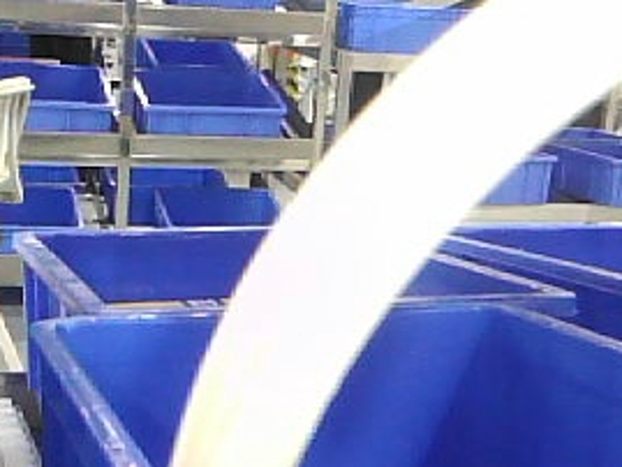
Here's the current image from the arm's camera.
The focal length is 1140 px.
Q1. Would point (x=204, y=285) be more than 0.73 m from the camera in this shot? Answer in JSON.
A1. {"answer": true}

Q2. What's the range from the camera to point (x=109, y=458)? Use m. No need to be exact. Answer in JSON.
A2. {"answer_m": 0.33}

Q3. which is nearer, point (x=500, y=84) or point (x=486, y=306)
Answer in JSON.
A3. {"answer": "point (x=500, y=84)"}

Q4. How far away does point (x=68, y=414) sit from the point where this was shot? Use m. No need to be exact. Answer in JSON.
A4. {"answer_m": 0.50}

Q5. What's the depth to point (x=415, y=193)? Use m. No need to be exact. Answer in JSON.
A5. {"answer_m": 0.10}

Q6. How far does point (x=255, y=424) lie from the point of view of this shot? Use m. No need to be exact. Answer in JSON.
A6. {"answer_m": 0.10}

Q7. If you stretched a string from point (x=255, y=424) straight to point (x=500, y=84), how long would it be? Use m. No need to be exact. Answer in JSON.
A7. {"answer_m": 0.04}

